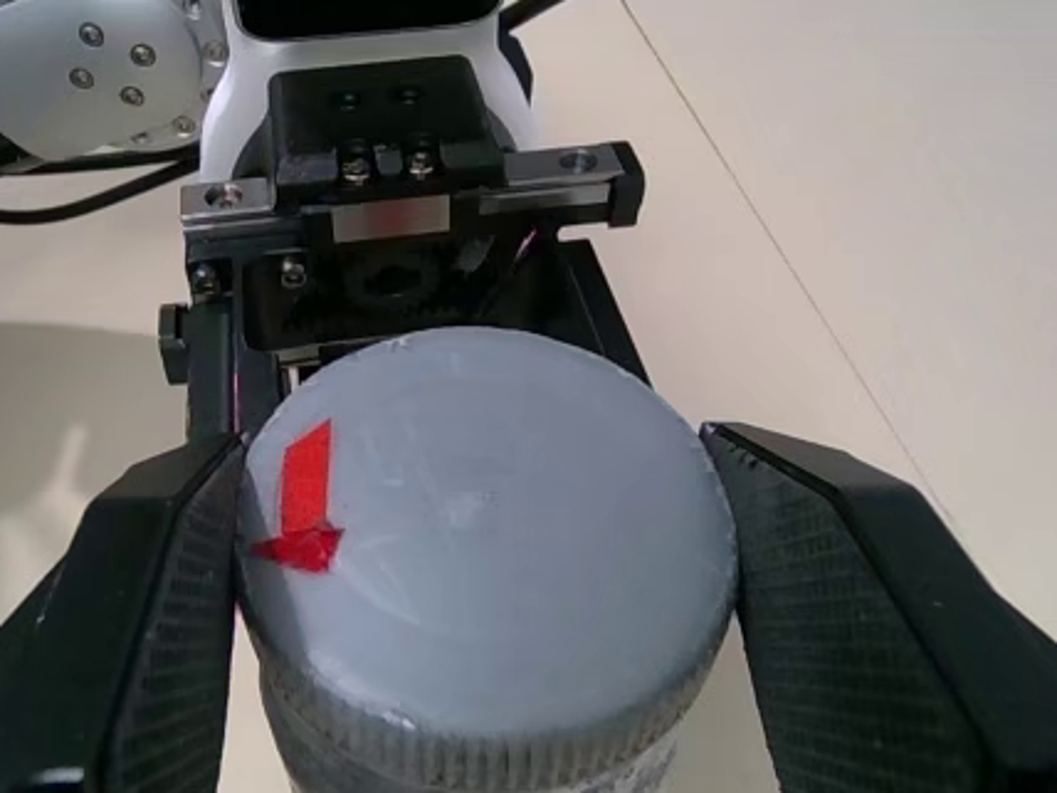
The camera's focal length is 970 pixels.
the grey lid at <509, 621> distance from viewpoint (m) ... 0.081
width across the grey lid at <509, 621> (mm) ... 45
